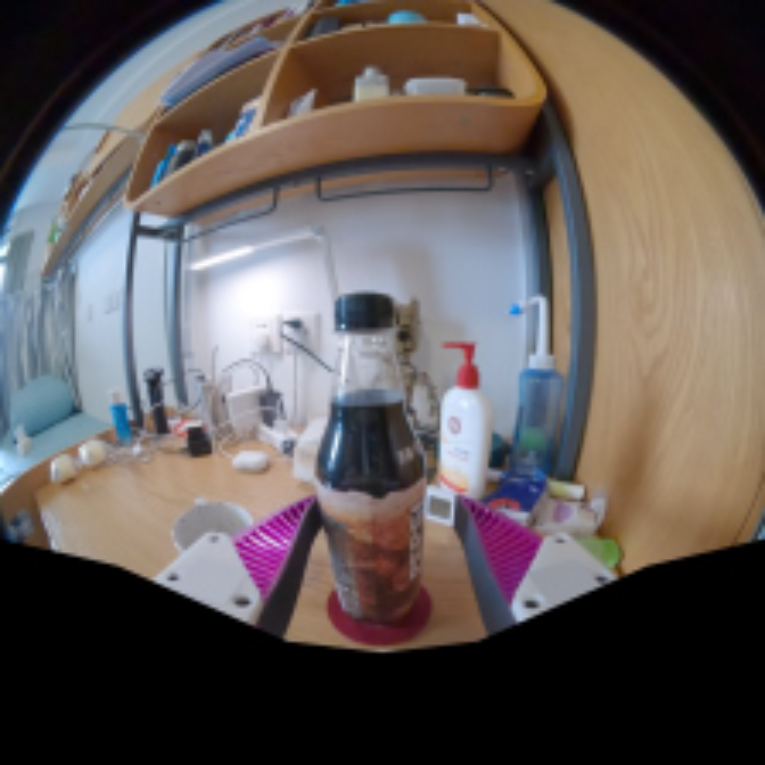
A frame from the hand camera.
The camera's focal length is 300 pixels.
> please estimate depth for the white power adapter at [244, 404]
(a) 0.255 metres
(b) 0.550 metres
(b)
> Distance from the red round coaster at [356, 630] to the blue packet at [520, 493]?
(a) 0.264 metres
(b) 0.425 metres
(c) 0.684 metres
(a)
